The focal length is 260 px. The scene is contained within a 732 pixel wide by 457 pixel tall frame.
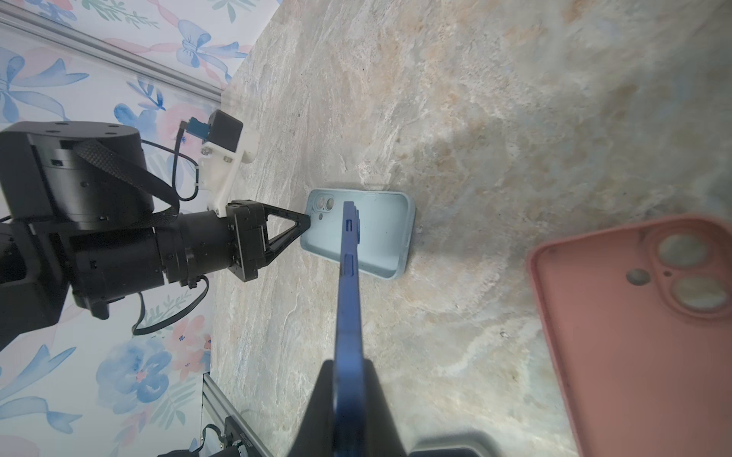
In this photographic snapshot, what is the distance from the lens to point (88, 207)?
0.546ft

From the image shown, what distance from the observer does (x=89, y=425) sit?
52.8 cm

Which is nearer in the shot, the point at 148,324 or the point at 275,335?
the point at 275,335

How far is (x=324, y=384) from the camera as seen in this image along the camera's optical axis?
0.079 meters

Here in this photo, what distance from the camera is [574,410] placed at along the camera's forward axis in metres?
0.141

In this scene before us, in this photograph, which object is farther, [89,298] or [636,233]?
[89,298]

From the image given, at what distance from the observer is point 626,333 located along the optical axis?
0.422ft

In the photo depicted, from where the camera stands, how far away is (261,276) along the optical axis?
45.4cm

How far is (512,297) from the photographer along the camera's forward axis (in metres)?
0.166

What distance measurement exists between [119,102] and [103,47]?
0.107 m

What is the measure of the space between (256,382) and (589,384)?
44.9cm

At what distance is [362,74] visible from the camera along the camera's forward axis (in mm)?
286

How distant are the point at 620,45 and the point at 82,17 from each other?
84.2 centimetres

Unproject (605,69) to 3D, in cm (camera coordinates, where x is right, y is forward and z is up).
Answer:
(14.2, 14.0, 8.2)

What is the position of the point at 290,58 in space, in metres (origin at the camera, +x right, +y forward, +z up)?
(-0.093, 0.420, 0.263)

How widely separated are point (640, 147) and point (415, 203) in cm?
13.2

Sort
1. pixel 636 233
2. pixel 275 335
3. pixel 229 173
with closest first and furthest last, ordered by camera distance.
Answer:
pixel 636 233 < pixel 229 173 < pixel 275 335
